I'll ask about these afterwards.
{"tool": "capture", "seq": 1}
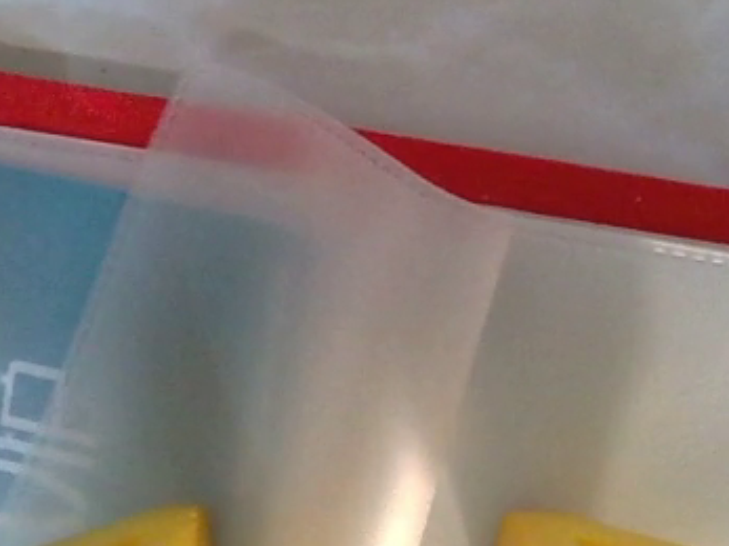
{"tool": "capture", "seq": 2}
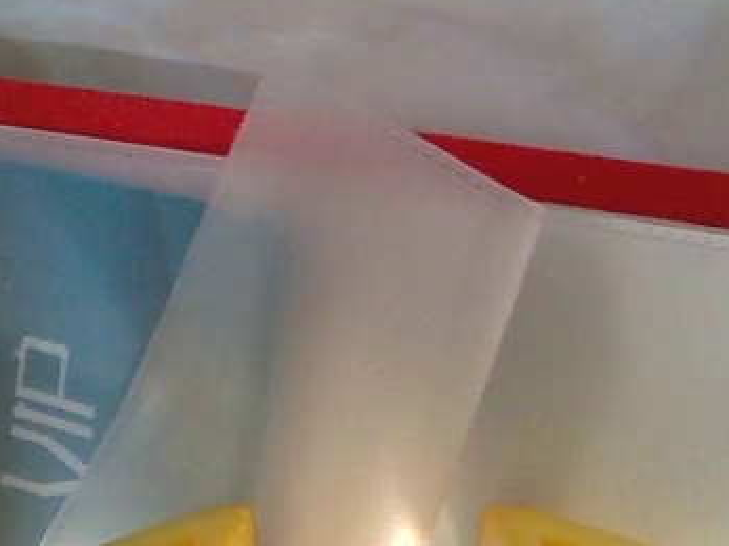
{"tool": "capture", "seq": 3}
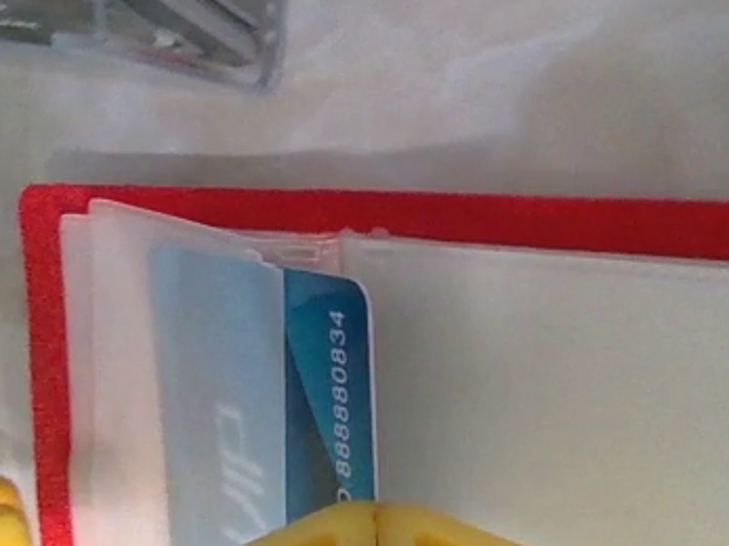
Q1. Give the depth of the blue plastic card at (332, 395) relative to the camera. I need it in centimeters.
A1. 10.3

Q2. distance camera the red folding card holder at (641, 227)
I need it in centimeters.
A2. 9.0

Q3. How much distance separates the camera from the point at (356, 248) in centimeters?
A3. 11.0

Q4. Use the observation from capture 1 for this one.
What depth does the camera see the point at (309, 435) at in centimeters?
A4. 8.6

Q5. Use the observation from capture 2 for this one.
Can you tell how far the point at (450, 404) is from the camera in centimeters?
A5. 9.2

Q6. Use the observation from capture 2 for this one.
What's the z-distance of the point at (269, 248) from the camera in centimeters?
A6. 9.5

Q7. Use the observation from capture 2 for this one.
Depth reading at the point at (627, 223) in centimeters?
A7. 8.9

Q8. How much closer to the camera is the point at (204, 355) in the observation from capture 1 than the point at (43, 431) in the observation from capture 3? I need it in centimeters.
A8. 7.6

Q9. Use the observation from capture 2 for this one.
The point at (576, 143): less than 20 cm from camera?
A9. yes

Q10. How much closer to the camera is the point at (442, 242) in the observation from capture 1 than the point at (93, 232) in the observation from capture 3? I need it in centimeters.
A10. 5.7

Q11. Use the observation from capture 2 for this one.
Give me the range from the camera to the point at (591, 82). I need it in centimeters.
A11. 9.1

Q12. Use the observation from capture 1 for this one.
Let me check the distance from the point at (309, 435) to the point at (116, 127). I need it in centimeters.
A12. 4.0

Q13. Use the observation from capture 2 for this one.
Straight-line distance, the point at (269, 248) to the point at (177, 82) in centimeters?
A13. 2.6

